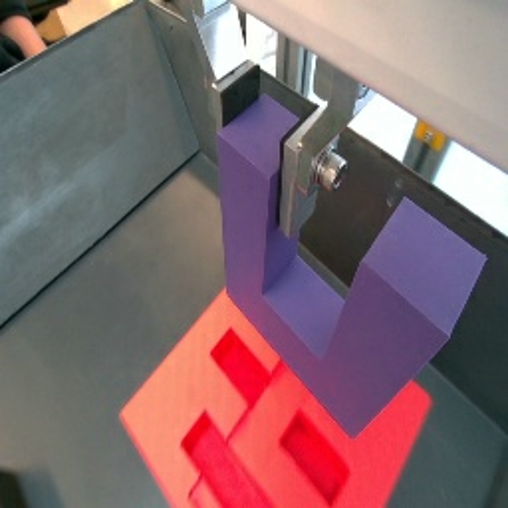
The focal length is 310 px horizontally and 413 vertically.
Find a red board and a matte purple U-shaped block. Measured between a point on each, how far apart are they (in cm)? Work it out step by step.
Red board: at (223, 421), depth ≈ 31.4 cm
Matte purple U-shaped block: at (405, 296), depth ≈ 9.6 cm
Gap across the image ≈ 14.0 cm
Depth gap = 31.4 - 9.6 = 21.8 cm
Straight-line distance = sqrt(gap across the image^2 + depth gap^2) = sqrt(14.0^2 + 21.8^2) = 25.9 cm
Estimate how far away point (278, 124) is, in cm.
13.2
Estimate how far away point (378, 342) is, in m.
0.115
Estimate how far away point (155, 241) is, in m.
0.482
